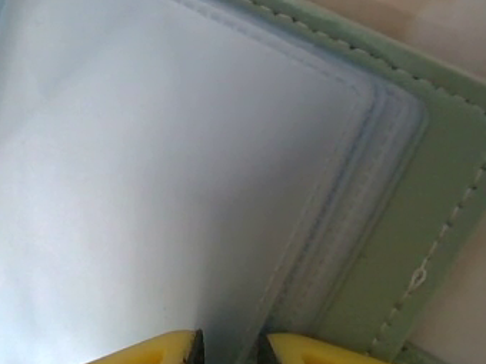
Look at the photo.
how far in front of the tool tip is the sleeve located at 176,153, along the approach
1.1 cm

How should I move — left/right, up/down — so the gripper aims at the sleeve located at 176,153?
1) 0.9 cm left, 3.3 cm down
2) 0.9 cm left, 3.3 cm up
2)

